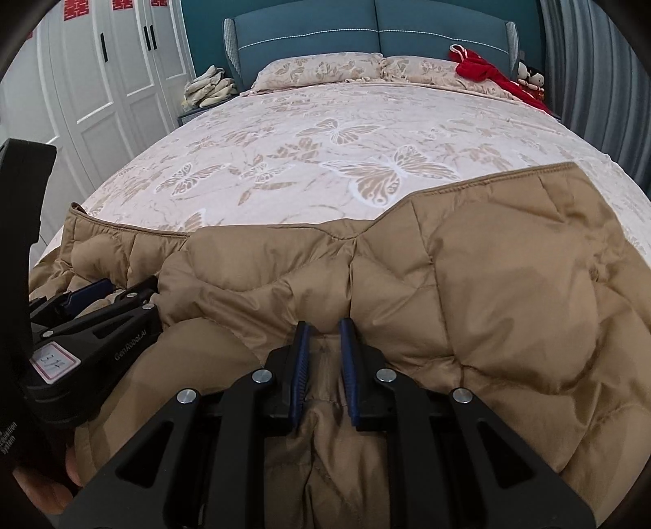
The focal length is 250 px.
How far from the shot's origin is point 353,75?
0.925 metres

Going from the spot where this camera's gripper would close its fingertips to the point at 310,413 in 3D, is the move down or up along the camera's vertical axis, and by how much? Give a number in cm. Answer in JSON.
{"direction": "down", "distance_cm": 2.4}

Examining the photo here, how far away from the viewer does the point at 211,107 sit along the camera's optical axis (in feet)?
4.219

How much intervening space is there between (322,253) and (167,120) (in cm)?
184.8

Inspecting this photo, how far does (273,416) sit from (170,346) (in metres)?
0.061

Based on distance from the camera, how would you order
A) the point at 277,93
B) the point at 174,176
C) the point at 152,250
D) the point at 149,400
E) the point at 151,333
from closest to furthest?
the point at 149,400
the point at 151,333
the point at 152,250
the point at 174,176
the point at 277,93

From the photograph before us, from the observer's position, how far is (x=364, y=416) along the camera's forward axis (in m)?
0.062

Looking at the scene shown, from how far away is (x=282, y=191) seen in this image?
265 millimetres

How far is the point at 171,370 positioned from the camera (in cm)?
8.1

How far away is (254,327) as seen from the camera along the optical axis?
114 mm

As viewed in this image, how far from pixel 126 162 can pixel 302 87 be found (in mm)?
1058

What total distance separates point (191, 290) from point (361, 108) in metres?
0.578

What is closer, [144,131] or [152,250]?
[152,250]

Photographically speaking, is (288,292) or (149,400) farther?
(288,292)

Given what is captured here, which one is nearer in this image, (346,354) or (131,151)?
(346,354)

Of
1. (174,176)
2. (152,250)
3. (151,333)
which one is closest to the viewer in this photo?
(151,333)

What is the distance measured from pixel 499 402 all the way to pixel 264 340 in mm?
105

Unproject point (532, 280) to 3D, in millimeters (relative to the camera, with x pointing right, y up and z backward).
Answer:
(77, -6, -69)

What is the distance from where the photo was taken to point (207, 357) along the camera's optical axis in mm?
92

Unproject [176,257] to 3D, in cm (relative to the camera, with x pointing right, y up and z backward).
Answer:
(-9.5, 0.5, -14.1)

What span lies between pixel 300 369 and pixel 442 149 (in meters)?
0.357

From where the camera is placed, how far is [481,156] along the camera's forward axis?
29.7 cm

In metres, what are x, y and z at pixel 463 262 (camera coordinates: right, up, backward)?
(0.055, 0.001, -0.090)

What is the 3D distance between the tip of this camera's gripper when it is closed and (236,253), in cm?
6.5

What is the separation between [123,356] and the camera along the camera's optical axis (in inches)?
2.89

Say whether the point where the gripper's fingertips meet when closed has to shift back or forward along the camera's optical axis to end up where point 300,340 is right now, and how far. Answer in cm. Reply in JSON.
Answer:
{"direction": "back", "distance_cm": 3.1}

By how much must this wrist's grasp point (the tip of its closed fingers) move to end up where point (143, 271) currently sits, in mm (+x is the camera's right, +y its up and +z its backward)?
(-139, 31, -25)
